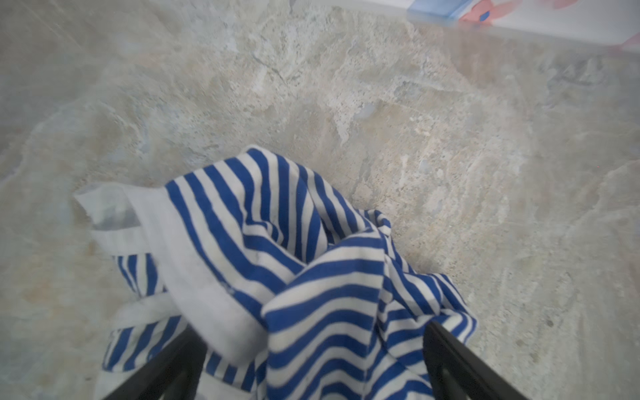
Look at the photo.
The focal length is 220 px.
Prompt: If you measured straight from pixel (444, 27) to pixel (436, 43) with a ruler, what would you get in millimeters? No need to be exact. Answer in JSON.
Response: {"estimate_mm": 19}

Prompt: Where along the depth axis is pixel (444, 27), counting from the camera in millimeters? No need to be exact. Answer in JSON.
Response: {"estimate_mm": 195}

Prompt: When you look at this photo, can you tell me which of the two, pixel (133, 19) or pixel (436, 43), is positioned farther away from the camera that took it? Answer in JSON.
Response: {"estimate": "pixel (436, 43)"}

